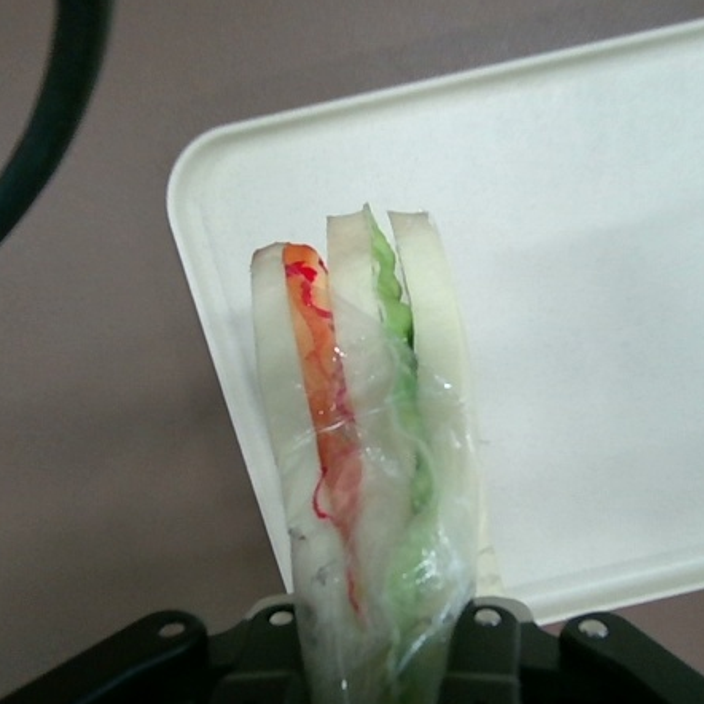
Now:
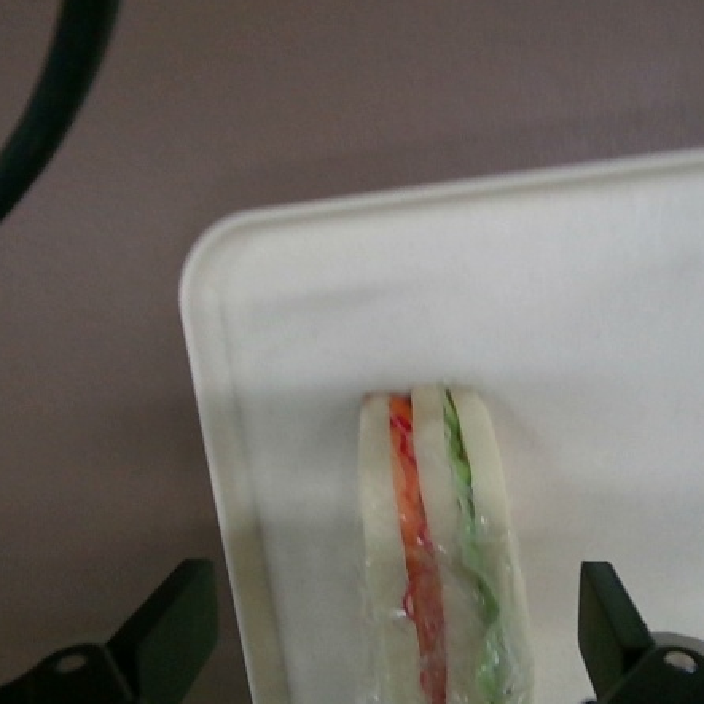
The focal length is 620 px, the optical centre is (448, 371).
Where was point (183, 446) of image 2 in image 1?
[184, 350]
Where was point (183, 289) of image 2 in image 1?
[170, 205]
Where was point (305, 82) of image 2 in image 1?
[256, 4]
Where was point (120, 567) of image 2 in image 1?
[138, 469]
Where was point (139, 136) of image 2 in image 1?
[104, 65]
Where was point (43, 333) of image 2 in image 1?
[34, 262]
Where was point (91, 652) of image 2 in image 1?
on the gripper
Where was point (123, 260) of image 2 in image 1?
[104, 185]
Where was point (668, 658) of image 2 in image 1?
on the gripper
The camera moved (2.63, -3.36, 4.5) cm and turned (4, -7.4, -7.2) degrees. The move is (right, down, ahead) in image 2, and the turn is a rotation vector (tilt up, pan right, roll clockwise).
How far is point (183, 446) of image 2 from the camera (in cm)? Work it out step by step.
In image 1: (184, 350)
Lens distortion: small
Corrected for the turn = (184, 350) rotated by (-4, 7.4, 7.2) degrees = (276, 367)
Shift in x = 276 - 183 = 93 px
Pixels from centre = 276 - 448 = -172 px
Depth = (focal length * move right - pixels from centre * move ahead) / shift = (620 * 2.63 - (-172) * 4.5) / 93 = (1630.6 - (-774)) / 93 = 2404.6 / 93 = 25.9 cm
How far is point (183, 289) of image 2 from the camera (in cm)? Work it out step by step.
In image 1: (170, 205)
Lens distortion: small
Corrected for the turn = (170, 205) rotated by (-4, 7.4, 7.2) degrees = (284, 230)
Shift in x = 284 - 183 = 101 px
Pixels from centre = 284 - 448 = -164 px
Depth = (focal length * move right - pixels from centre * move ahead) / shift = (620 * 2.63 - (-164) * 4.5) / 101 = (1630.6 - (-738)) / 101 = 2368.6 / 101 = 23.5 cm
